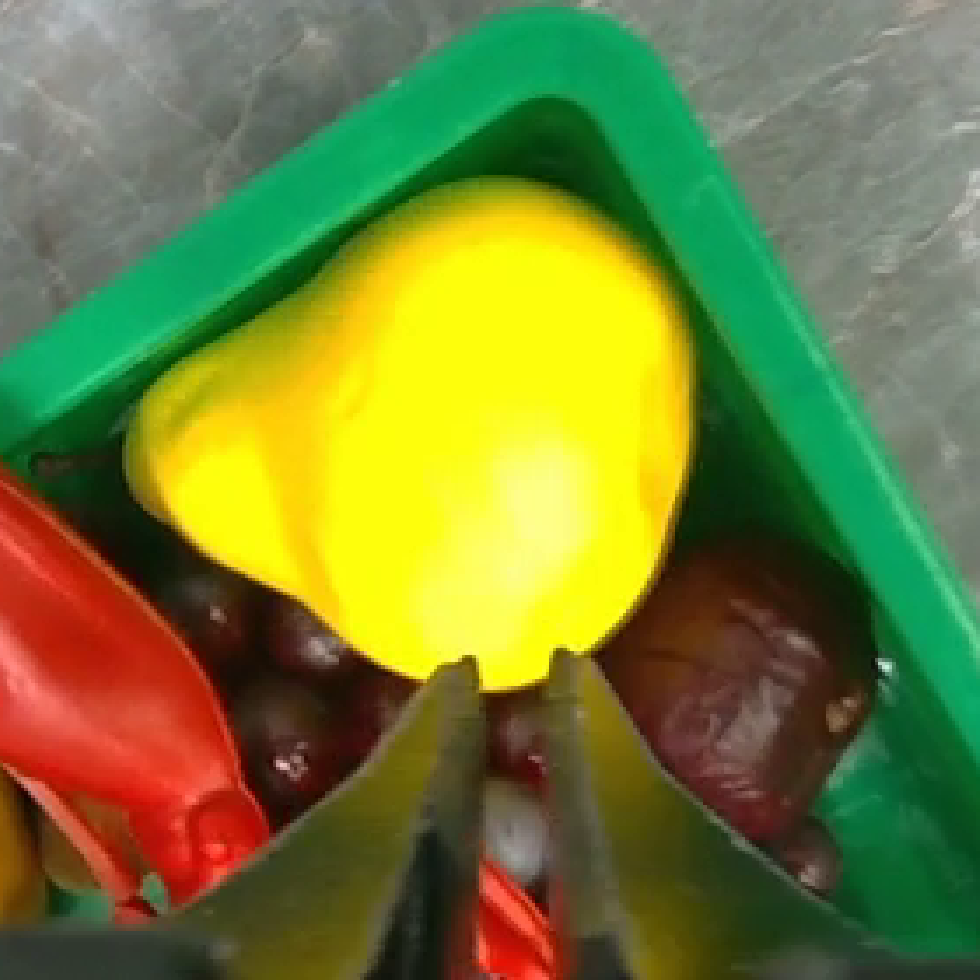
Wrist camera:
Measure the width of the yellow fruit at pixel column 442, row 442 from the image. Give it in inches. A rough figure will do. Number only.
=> 3
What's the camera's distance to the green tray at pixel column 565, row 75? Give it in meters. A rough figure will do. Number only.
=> 0.18
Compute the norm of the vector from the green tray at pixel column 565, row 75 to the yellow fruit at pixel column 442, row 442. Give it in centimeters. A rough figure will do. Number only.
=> 5
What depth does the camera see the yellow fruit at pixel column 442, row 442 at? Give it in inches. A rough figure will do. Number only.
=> 7
